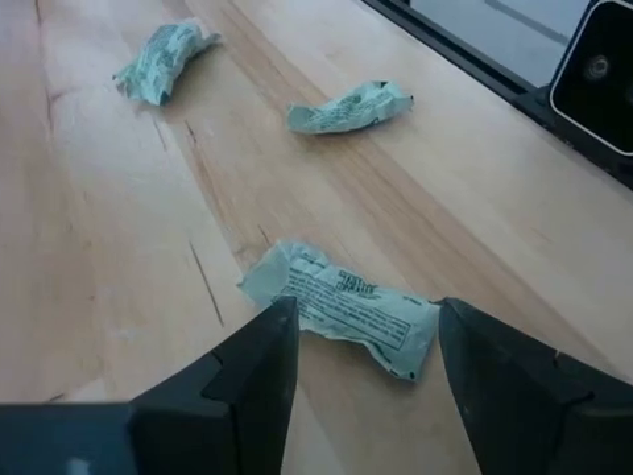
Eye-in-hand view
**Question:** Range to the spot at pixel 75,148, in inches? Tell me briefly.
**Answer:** Its depth is about 7.1 in.

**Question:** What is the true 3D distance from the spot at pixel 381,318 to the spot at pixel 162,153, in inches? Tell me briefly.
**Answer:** They're about 4.5 in apart.

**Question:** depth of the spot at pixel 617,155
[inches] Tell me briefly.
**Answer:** About 5.9 in.

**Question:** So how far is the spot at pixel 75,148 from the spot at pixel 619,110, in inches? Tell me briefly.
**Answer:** About 8.2 in apart.

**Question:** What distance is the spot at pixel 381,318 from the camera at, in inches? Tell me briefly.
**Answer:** It's about 4.5 in away.

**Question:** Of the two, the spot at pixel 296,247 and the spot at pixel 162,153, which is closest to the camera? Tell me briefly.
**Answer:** It's the spot at pixel 296,247.

